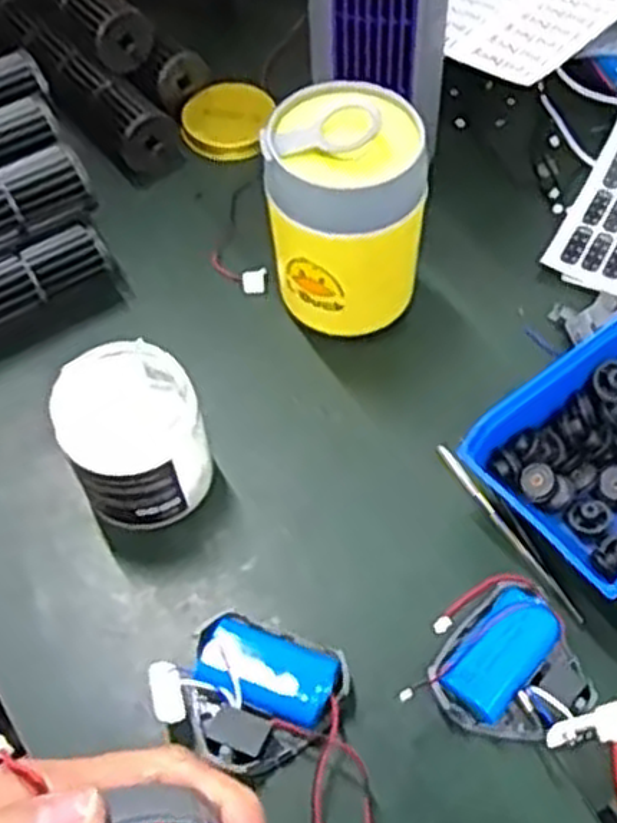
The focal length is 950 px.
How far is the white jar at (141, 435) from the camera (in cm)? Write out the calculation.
Edges: (101, 345), (162, 528)
Real size ≈ 10.7 cm
Size in pixels = √((162 - 101)² + (528 - 345)²) = 193 px
Depth = focal length · real size / size in pixels = 950 · 10.7 / 193 = 52.7 cm
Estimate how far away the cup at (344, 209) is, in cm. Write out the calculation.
Edges: (344, 81), (344, 338)
Real size ≈ 15.6 cm
Size in pixels = 338 - 81 = 257 px
Depth = focal length · real size / size in pixels = 950 · 15.6 / 257 = 57.7 cm
